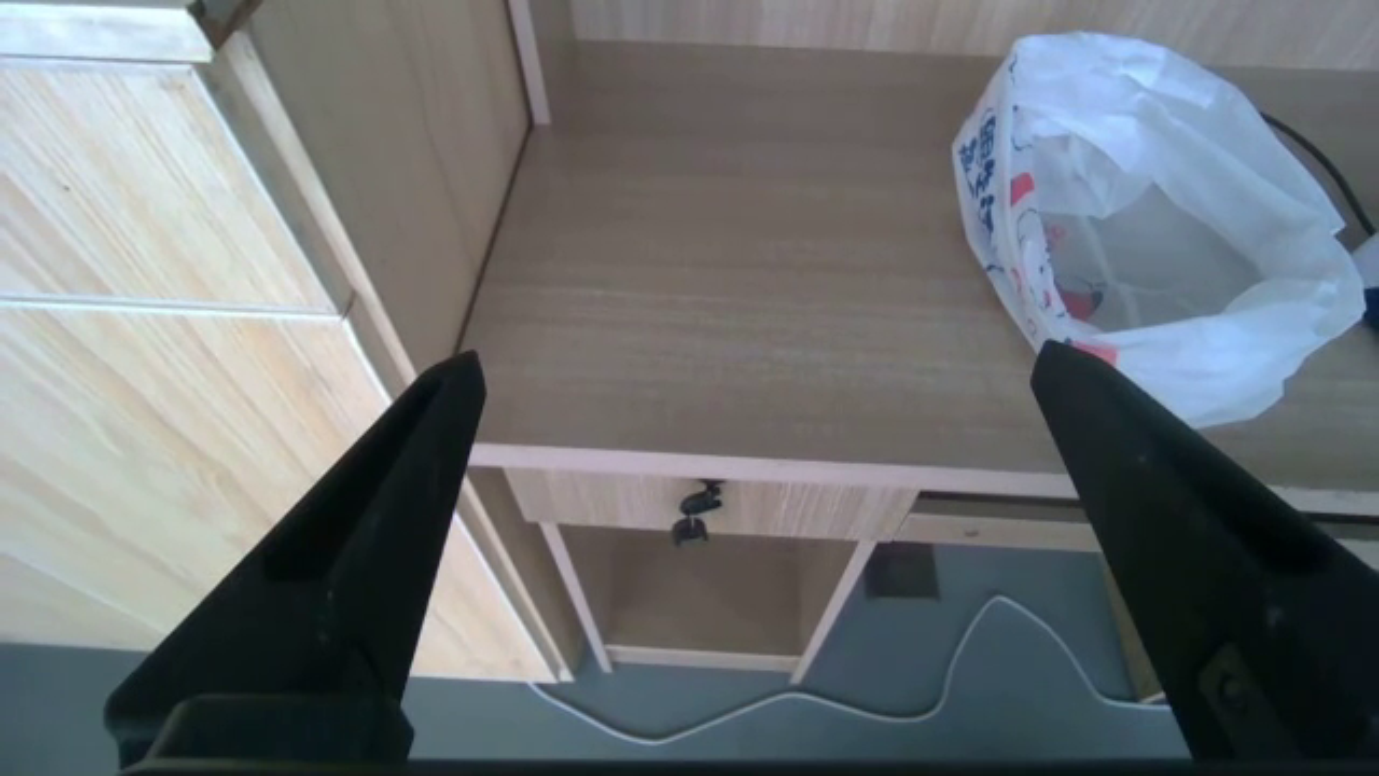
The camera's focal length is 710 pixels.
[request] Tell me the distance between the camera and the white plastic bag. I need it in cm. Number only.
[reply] 57.3
